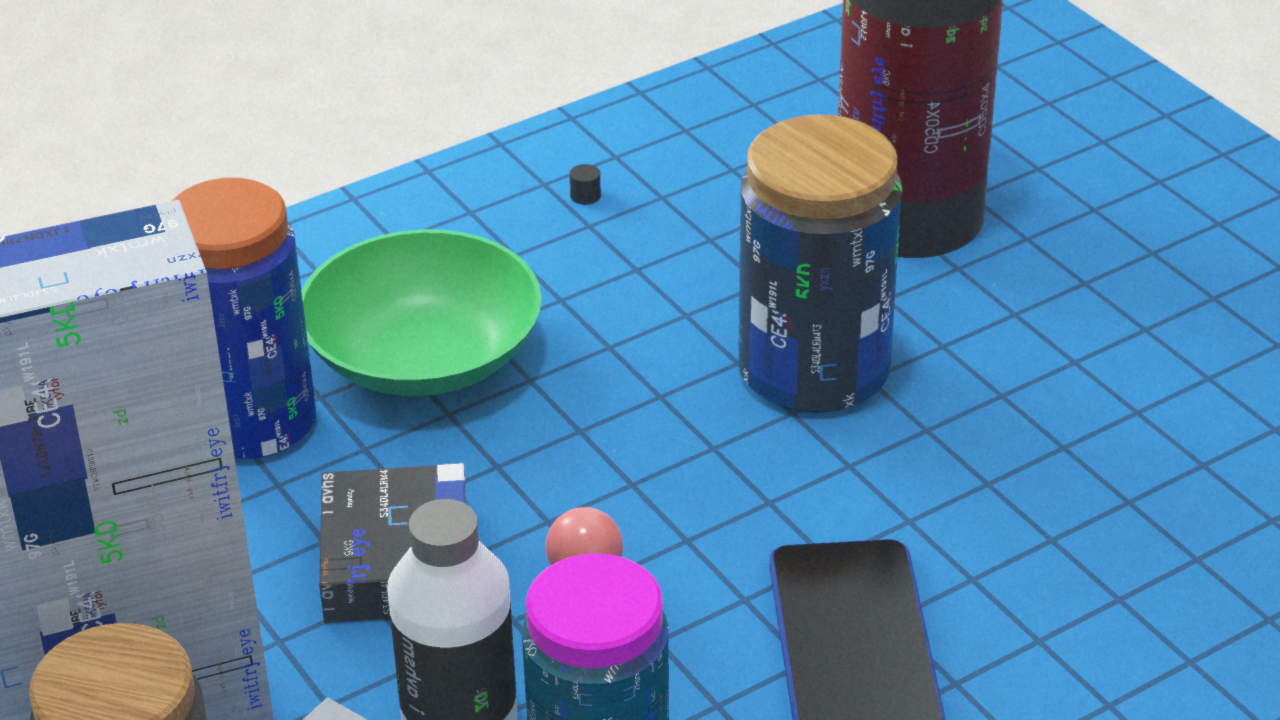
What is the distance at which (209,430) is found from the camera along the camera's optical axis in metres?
1.08

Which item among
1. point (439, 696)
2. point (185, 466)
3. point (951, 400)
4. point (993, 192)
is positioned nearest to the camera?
point (185, 466)

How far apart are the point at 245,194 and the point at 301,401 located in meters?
0.12

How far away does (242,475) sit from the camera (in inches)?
52.89

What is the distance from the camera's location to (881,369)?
1373 millimetres

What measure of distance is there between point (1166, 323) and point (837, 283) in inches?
8.88

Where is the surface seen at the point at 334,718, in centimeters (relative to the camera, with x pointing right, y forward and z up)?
(-12.0, 101.1, -14.1)

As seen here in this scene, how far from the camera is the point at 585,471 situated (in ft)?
4.40

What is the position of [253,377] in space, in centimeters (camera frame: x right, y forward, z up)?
(-19.7, 131.3, -0.9)

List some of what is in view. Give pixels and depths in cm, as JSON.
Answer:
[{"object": "bottle", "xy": [451, 621], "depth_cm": 113.3}, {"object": "bowl", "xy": [420, 311], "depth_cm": 144.2}]

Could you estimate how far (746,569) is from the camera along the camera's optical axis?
1284mm

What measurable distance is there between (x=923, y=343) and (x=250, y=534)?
0.39 m

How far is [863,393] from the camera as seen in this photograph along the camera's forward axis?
1.37 metres

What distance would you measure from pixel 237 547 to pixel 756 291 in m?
0.34

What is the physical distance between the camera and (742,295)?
1.36m

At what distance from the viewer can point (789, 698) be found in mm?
1213

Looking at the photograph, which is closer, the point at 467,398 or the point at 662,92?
the point at 467,398

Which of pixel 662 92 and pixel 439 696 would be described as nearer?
pixel 439 696
